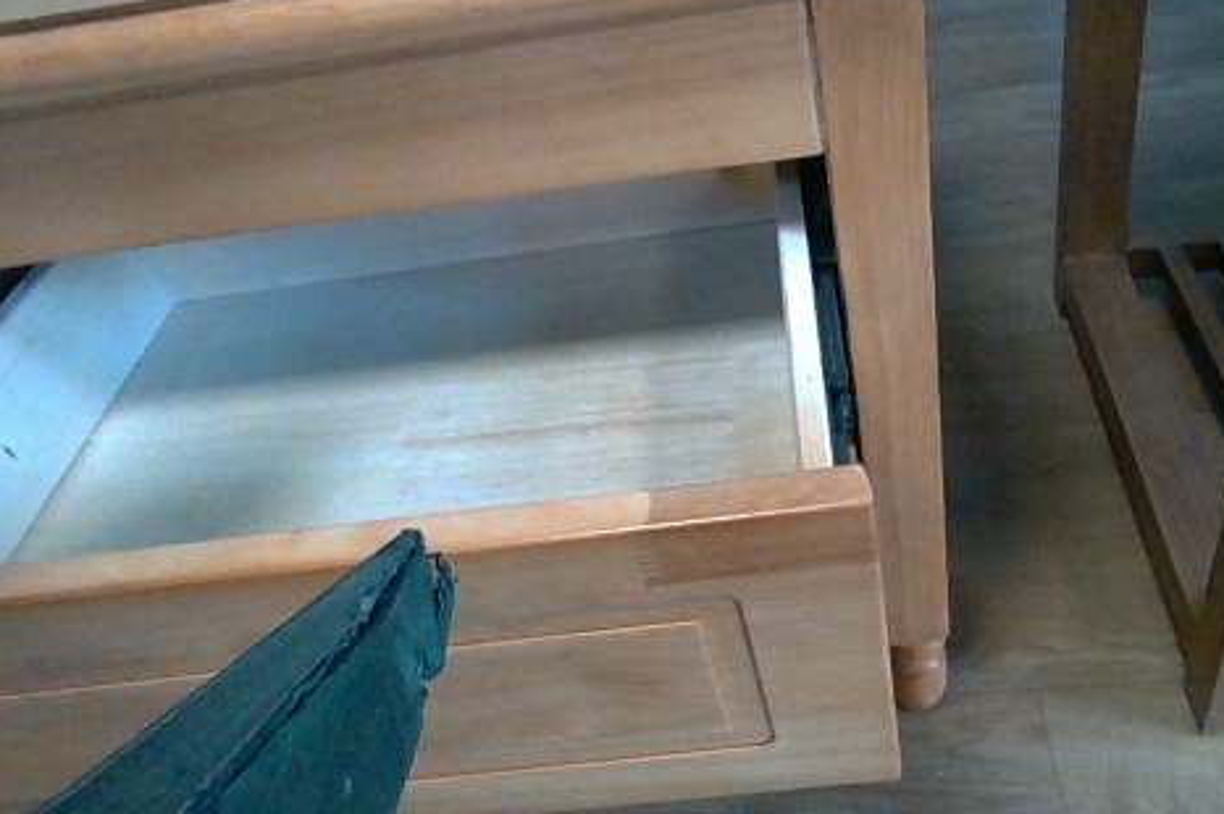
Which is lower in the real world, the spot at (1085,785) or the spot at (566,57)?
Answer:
The spot at (1085,785).
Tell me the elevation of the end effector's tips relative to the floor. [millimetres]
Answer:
521 mm.
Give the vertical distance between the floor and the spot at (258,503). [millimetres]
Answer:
296 mm.
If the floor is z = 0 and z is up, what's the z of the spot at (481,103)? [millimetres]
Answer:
445 mm.
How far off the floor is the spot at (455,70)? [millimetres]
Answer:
459 mm.
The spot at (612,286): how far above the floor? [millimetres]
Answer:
297 mm.
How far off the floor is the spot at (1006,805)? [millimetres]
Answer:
0 mm.
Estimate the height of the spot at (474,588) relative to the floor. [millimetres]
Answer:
387 mm.
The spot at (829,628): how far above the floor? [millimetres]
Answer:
351 mm.
